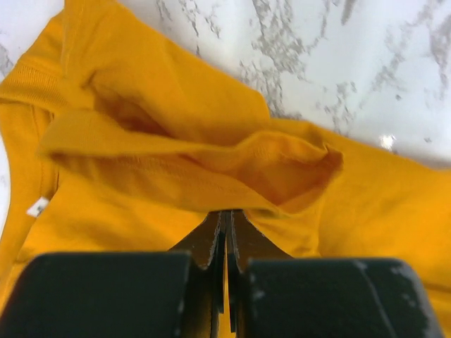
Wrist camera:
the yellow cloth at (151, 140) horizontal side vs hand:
left
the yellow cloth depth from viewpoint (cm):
12.4
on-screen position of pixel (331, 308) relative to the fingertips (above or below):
below
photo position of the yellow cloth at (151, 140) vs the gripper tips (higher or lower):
higher
